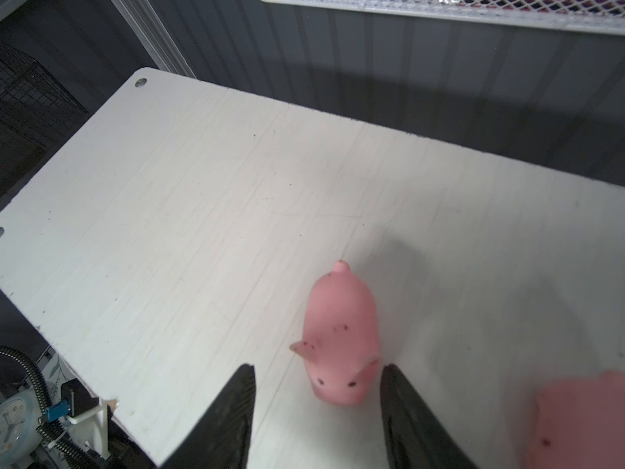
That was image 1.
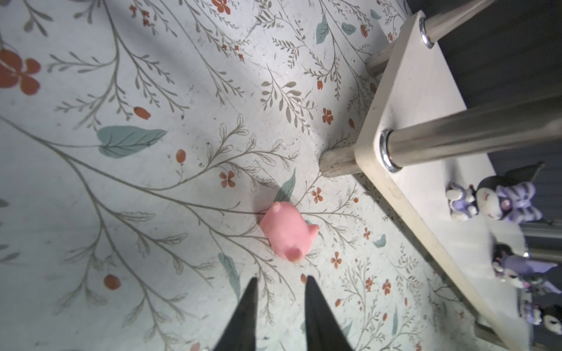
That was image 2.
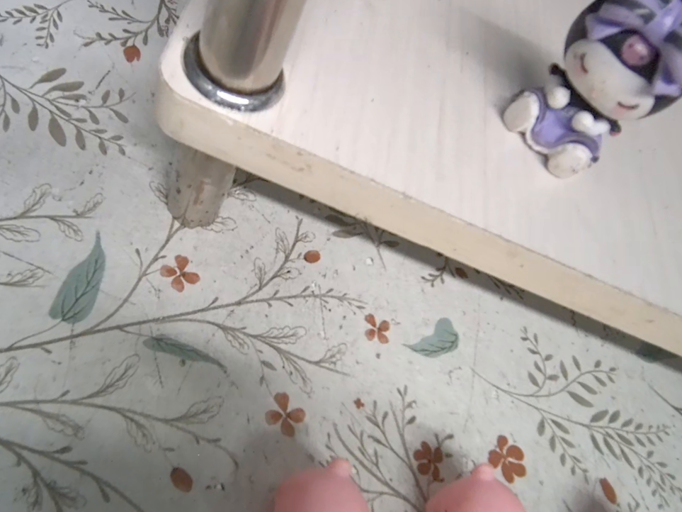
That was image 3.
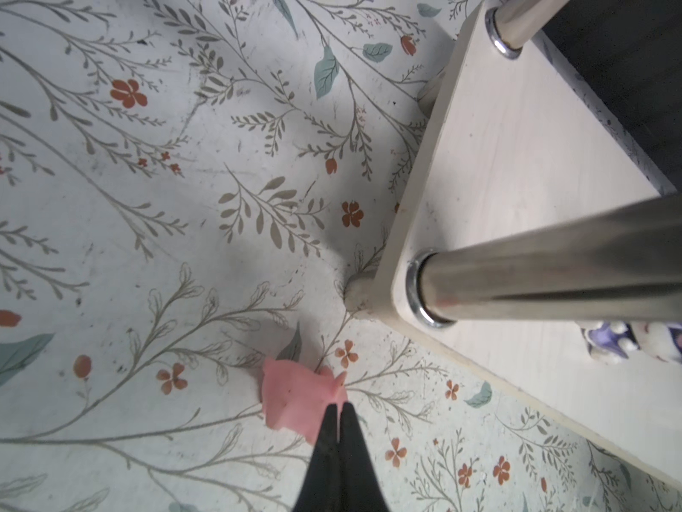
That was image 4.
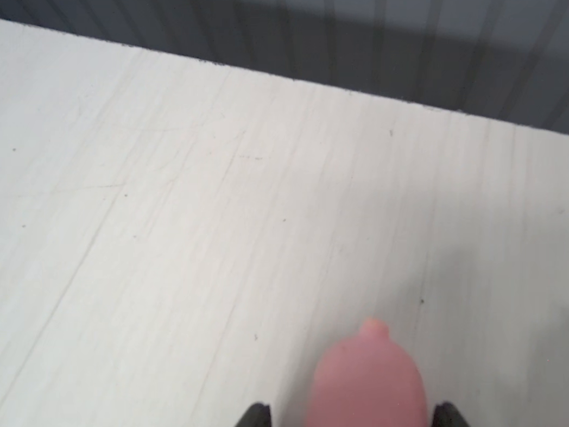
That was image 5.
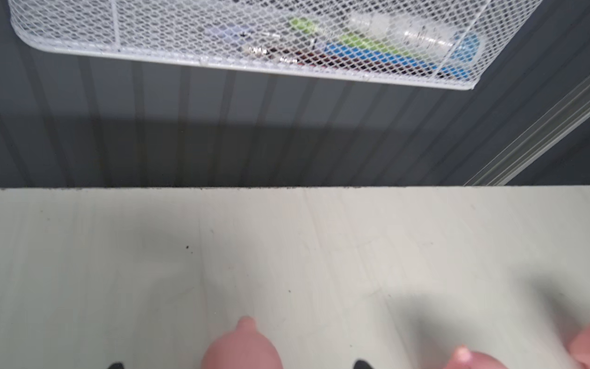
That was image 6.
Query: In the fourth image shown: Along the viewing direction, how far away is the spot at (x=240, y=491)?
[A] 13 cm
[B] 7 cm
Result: A
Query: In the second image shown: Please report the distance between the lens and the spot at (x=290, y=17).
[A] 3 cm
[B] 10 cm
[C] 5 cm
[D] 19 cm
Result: D
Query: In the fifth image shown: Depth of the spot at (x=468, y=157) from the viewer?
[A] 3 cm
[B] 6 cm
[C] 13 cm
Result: C
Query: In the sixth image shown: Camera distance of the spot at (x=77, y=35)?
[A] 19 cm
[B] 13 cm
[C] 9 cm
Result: A
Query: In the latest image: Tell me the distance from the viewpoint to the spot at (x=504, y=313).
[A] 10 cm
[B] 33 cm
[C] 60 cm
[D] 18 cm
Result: D
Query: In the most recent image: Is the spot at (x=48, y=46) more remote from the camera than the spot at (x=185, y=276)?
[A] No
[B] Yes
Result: B
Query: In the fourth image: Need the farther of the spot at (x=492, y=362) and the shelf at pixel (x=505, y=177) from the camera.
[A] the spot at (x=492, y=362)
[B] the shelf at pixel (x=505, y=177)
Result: B
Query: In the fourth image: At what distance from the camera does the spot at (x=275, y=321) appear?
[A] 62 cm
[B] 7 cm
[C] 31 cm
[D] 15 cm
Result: D
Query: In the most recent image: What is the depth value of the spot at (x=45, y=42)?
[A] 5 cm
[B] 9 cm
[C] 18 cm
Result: C
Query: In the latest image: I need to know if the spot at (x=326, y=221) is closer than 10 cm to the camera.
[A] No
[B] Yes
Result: A
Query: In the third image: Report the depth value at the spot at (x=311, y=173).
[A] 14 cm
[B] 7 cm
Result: A
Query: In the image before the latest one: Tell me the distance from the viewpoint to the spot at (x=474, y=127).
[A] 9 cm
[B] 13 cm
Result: B
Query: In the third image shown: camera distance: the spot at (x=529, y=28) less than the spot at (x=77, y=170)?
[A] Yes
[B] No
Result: B
